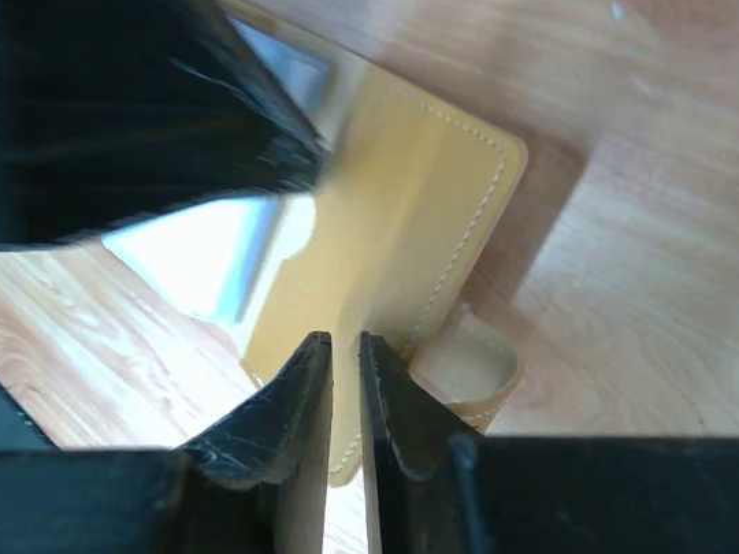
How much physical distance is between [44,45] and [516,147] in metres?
0.099

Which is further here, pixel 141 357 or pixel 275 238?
pixel 141 357

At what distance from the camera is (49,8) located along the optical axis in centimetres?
9.2

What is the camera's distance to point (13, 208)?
10.5cm

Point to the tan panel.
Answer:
(389, 215)

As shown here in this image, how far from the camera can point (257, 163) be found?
0.451 feet

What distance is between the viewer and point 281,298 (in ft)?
0.602

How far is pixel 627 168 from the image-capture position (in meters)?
0.138

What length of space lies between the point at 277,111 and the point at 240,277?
0.240 feet

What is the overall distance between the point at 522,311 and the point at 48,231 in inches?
4.45

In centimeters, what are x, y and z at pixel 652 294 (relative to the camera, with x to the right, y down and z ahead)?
(6.6, 0.4, 13.9)

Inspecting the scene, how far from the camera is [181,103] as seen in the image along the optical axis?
0.380 feet

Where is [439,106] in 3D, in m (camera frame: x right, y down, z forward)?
(0.017, -0.043, 0.148)

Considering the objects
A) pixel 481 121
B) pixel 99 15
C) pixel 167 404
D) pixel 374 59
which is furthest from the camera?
pixel 167 404

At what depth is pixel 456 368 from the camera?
15.9 cm

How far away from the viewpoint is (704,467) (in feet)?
0.112

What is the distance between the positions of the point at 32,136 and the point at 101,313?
0.172m
